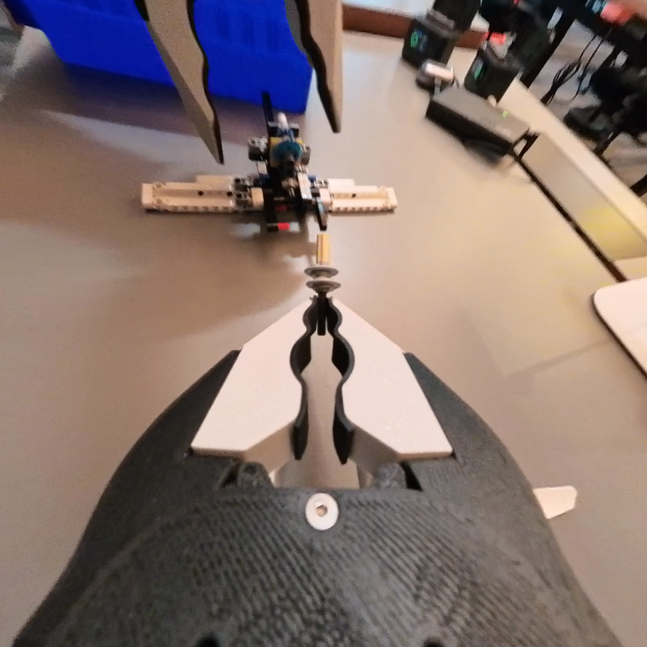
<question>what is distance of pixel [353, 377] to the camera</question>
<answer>Its depth is about 8 cm.</answer>
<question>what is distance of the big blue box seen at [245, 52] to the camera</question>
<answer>Its depth is about 28 cm.</answer>
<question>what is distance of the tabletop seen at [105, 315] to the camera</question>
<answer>Its depth is about 18 cm.</answer>
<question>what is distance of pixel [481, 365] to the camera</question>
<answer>Its depth is about 22 cm.</answer>
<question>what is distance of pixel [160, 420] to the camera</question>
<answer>Its depth is about 7 cm.</answer>
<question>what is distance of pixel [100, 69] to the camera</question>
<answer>Its depth is about 30 cm.</answer>
